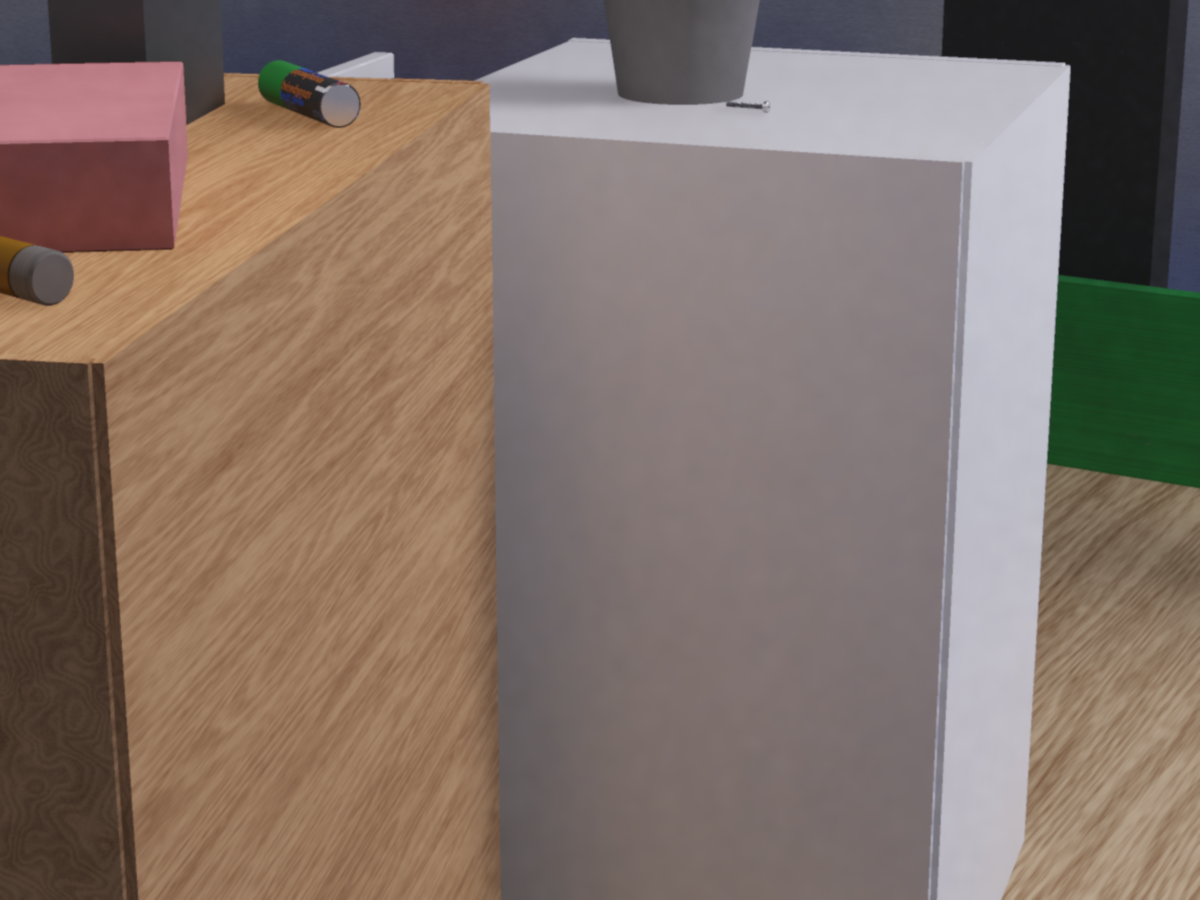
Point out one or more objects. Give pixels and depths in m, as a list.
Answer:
- battery (309, 94): 0.978 m

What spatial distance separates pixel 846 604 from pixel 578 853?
204mm

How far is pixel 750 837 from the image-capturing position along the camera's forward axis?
1207mm

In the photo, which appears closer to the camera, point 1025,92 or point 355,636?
point 355,636

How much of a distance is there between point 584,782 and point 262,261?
515mm

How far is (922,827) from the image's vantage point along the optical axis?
3.854ft

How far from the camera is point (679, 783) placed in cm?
121.1

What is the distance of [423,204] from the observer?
0.977 metres

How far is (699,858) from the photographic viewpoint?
1.220 m

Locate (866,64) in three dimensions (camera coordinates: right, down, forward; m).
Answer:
(0.146, -0.211, 1.336)

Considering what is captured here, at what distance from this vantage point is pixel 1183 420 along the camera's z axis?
82.50 inches

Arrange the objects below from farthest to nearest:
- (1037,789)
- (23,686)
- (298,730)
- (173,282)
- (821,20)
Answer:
1. (821,20)
2. (1037,789)
3. (298,730)
4. (173,282)
5. (23,686)

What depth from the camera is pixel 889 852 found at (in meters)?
1.184

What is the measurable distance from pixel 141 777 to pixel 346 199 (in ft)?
0.833

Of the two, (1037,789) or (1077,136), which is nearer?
(1037,789)

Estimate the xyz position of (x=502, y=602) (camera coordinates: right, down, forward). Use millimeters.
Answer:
(-48, 76, 1214)

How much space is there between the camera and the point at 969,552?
117.6 cm

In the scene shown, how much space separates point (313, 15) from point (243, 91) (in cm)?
373.2
